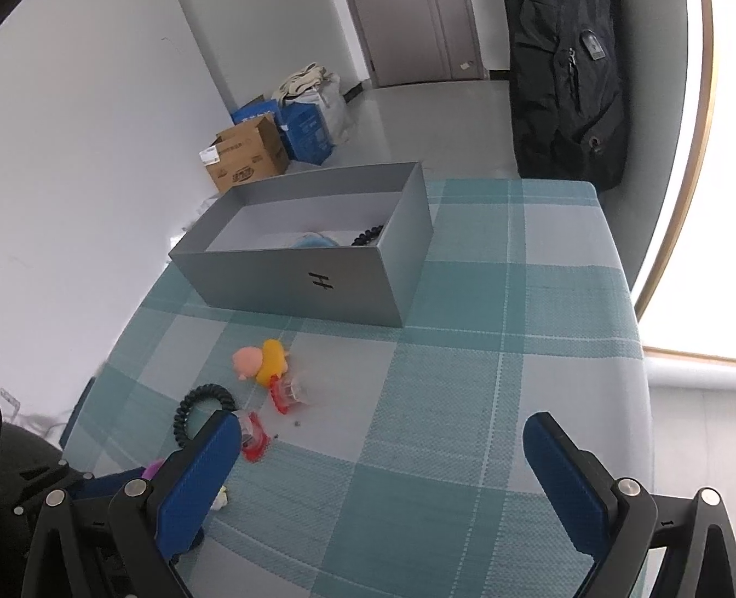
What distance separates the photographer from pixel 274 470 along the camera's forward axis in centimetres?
15.9

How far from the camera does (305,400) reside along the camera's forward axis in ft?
0.60

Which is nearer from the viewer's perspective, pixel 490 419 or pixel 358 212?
pixel 490 419

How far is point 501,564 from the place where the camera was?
0.326ft

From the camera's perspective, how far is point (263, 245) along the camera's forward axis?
0.998ft

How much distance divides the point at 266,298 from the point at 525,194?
224 millimetres

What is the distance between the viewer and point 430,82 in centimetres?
203.3

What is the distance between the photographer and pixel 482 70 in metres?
1.82

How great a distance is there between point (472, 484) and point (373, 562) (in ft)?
0.19

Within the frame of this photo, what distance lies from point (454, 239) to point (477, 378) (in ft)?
0.38

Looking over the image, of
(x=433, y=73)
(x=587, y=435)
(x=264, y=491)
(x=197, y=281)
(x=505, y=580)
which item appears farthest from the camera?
(x=433, y=73)

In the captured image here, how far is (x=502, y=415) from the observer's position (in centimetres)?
14.6

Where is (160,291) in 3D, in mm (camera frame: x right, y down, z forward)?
(-222, -11, 313)

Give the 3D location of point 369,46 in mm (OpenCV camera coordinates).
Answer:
(-12, -1818, 1929)

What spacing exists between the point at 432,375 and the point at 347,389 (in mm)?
47

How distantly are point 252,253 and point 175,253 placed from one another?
0.282 ft

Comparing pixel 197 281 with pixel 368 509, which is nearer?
pixel 368 509

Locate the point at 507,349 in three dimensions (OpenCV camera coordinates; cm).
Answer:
(7.5, 2.7, 17.0)

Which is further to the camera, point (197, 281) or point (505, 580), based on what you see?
point (197, 281)

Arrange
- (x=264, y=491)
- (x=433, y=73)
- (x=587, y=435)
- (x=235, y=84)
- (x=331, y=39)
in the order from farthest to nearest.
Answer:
(x=433, y=73) → (x=331, y=39) → (x=235, y=84) → (x=264, y=491) → (x=587, y=435)

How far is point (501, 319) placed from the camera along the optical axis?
0.603ft

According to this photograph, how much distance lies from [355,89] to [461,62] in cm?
77.6

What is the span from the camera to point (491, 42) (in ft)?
5.35
